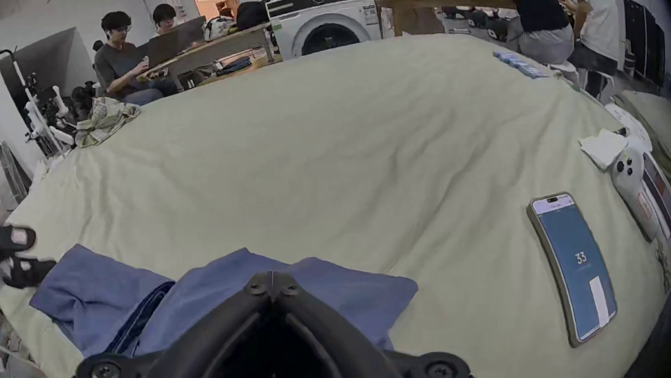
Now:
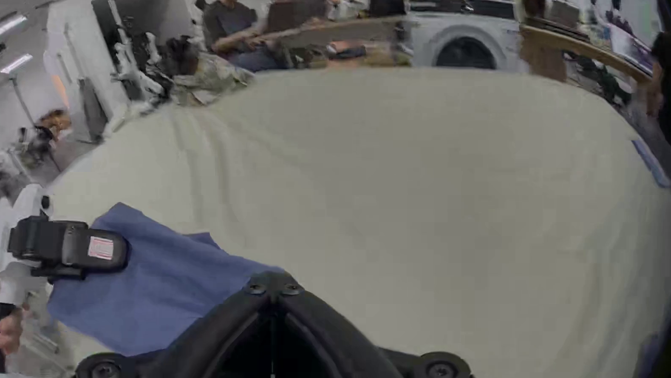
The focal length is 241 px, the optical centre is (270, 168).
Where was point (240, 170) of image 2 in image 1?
[116, 179]
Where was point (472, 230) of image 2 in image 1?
[256, 166]
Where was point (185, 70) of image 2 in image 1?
[88, 115]
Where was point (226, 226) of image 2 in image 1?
[103, 214]
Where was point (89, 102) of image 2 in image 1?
[11, 168]
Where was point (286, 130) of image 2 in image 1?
[151, 143]
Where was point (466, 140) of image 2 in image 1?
[280, 108]
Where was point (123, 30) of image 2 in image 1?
[28, 89]
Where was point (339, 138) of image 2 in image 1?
[184, 137]
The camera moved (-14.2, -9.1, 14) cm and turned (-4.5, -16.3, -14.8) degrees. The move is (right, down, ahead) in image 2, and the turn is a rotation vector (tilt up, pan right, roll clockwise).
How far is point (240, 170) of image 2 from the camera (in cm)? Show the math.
Same point in image 1: (116, 179)
Lens distortion: too large to triangulate
Depth by eye ≈ 42.1 cm
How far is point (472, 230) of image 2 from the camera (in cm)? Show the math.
Same point in image 1: (256, 166)
Lens distortion: too large to triangulate
Depth by eye ≈ 20.2 cm
